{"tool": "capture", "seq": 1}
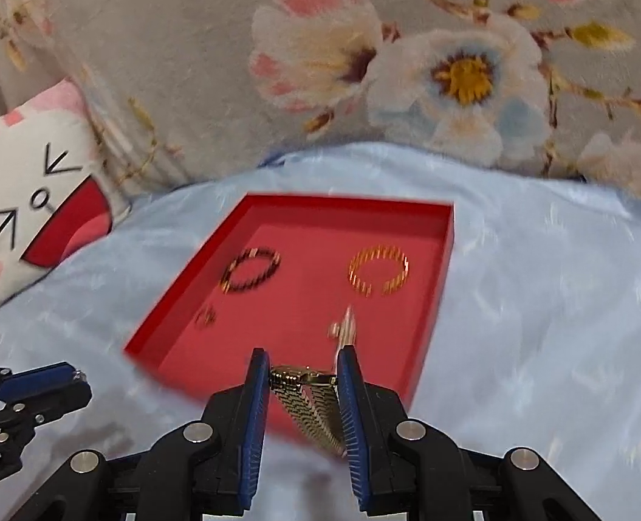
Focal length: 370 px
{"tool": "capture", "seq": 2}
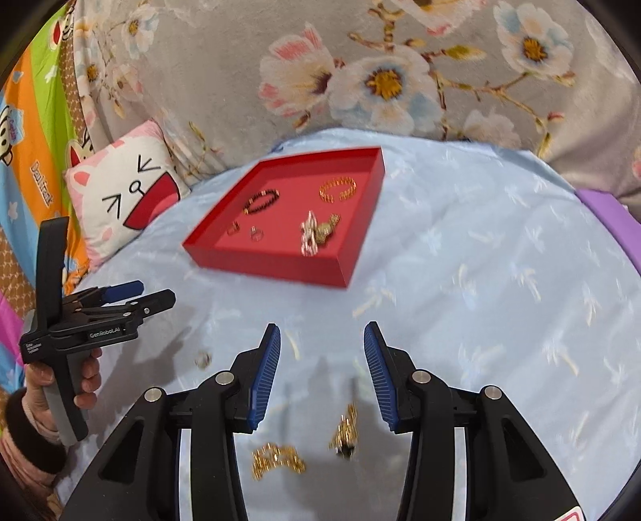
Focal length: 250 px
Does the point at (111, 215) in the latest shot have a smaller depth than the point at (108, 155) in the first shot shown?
yes

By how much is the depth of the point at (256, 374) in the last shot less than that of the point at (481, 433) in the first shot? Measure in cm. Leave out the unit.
15.4

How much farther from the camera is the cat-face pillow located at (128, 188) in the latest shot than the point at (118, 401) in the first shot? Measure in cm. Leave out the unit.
17.2

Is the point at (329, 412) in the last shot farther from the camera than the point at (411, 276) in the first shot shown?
no

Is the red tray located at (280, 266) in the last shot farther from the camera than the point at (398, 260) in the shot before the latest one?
no

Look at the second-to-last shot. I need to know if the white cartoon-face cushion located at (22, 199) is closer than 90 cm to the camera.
yes

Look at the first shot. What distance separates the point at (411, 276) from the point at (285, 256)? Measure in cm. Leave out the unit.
14.1

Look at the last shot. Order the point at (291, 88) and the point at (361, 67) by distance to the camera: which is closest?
point at (361, 67)

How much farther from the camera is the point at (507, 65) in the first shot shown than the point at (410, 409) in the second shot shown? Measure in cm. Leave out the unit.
25.8

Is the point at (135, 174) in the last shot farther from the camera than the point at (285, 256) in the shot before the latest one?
yes

